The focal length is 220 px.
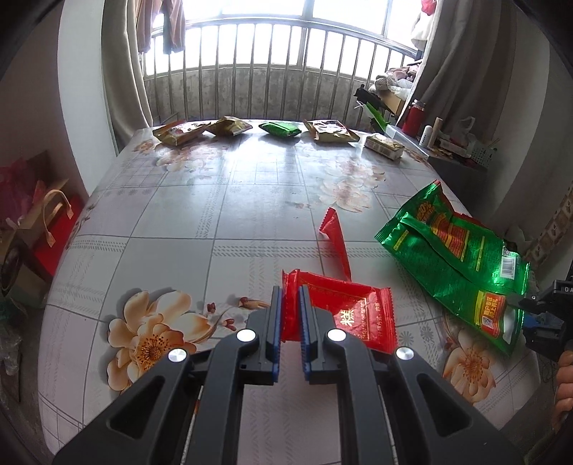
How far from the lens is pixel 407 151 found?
449 mm

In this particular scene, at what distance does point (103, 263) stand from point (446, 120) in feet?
4.875

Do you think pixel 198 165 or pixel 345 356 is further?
pixel 198 165

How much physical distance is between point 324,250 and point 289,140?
0.886 feet

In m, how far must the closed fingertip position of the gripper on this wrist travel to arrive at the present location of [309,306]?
0.036

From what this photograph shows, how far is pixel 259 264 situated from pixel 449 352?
0.197 m

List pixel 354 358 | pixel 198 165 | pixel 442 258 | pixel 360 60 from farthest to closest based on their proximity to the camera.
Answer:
pixel 360 60
pixel 198 165
pixel 442 258
pixel 354 358

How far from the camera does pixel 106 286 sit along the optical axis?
152 mm

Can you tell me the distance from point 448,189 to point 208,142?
18.87 inches

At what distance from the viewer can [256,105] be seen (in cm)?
171.8

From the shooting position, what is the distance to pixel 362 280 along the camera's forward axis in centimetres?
19.0

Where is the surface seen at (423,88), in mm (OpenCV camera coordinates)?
(669, -748, 721)

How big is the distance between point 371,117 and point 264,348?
4.916ft

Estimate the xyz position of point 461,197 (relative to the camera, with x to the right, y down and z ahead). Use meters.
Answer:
(0.927, -0.232, 0.882)

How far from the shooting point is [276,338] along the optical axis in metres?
0.077

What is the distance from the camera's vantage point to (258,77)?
4.968 ft

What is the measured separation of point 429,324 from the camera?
160 mm

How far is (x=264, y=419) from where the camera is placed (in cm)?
10.7

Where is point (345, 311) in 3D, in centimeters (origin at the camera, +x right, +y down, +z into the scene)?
(3.6, 4.3, 12.7)

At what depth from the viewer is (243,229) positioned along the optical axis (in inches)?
8.64

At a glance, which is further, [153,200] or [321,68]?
[321,68]

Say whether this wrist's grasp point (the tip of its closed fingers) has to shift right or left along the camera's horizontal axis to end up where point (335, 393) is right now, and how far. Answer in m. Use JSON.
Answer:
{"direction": "right", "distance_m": 0.033}

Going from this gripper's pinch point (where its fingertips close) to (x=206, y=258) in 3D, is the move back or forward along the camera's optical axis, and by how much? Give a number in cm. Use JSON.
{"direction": "forward", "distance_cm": 6.0}

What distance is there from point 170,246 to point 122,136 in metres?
1.077

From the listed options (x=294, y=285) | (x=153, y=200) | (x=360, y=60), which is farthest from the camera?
(x=360, y=60)

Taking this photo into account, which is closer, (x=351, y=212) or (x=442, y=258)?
(x=442, y=258)

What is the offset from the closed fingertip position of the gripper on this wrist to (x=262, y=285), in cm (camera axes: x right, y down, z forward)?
(-2.0, 0.2, 4.8)
